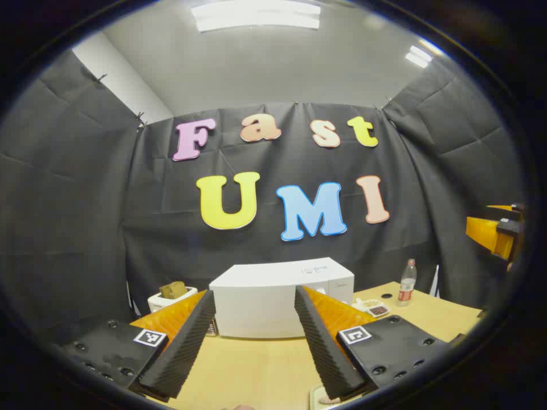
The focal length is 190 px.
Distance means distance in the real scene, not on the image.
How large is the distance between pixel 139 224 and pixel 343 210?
1.19 metres

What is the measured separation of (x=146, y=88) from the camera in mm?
1508

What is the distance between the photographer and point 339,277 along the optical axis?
0.48 metres

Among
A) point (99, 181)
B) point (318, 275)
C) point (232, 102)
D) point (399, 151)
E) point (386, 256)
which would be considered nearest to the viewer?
point (318, 275)

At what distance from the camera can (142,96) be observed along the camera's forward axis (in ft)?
4.80

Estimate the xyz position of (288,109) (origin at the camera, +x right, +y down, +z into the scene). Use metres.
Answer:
(0.133, -0.811, 1.187)

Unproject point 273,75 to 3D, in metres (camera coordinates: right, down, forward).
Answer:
(0.068, -2.068, 1.949)

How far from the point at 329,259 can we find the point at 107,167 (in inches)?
51.85

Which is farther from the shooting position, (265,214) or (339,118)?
(339,118)

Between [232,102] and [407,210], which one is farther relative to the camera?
[232,102]

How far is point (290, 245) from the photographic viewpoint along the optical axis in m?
0.94

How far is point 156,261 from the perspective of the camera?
81.6 cm

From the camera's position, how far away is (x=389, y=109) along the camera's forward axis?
3.782 feet

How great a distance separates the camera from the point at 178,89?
6.094ft

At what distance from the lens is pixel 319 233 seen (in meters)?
0.96

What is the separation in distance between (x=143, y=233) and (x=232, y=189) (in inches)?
23.57

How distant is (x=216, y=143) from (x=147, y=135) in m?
0.60

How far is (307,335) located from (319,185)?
3.235 feet

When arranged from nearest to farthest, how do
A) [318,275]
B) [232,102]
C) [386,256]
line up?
[318,275], [386,256], [232,102]

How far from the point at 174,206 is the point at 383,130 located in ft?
5.39

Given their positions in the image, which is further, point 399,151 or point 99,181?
point 399,151

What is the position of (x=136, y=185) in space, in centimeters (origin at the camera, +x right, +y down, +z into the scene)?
(-84.6, -14.7, 89.6)

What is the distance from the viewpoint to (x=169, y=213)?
0.89 meters
